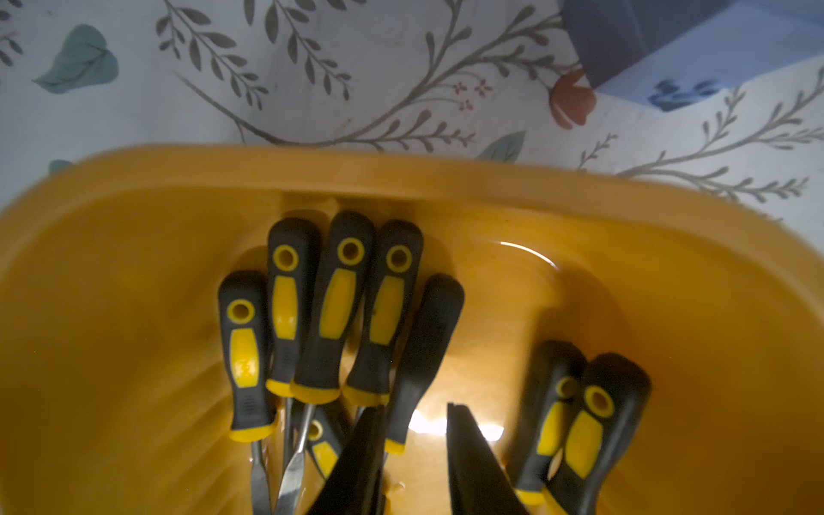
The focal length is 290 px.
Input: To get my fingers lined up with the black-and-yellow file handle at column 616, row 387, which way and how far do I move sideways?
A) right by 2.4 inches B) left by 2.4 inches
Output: A) right by 2.4 inches
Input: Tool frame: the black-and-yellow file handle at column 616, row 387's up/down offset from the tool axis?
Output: Up by 0.6 inches
